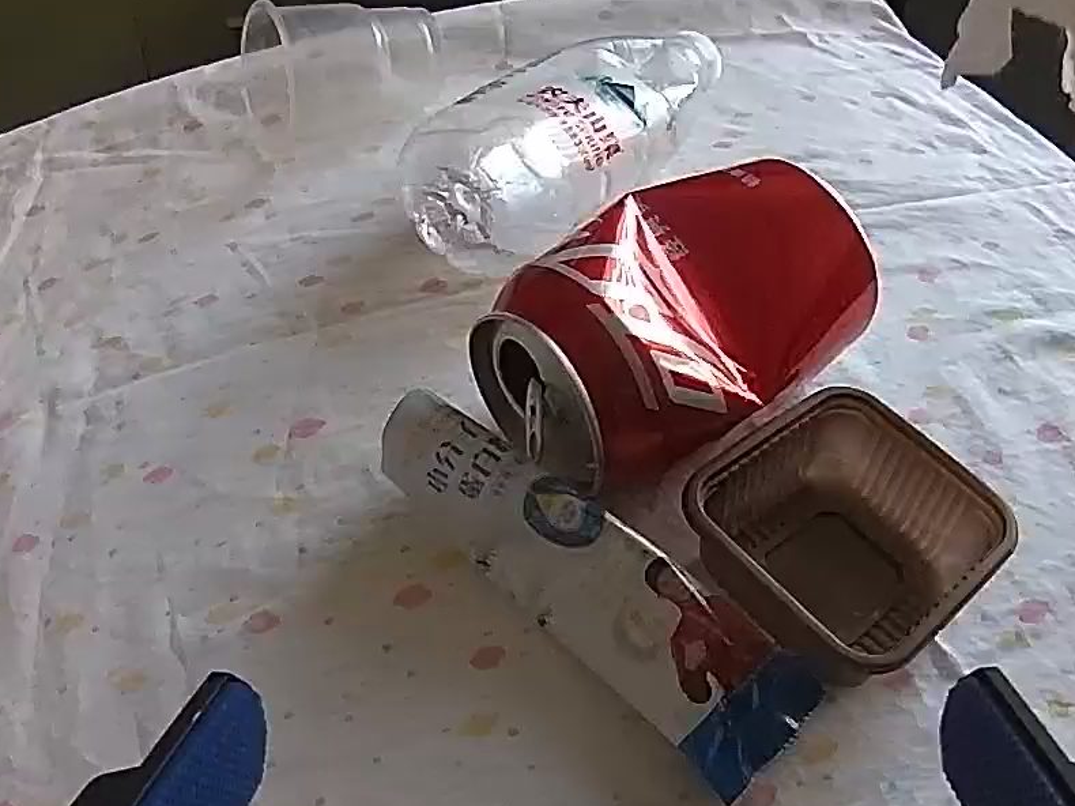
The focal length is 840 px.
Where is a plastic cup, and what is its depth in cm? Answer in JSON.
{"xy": [331, 70], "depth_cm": 33.4}
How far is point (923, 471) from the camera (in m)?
0.214
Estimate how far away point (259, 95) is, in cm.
37.6
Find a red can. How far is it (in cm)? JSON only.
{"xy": [709, 292], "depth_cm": 21.8}
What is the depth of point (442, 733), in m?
0.187
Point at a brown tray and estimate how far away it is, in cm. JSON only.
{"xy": [845, 531], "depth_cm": 22.7}
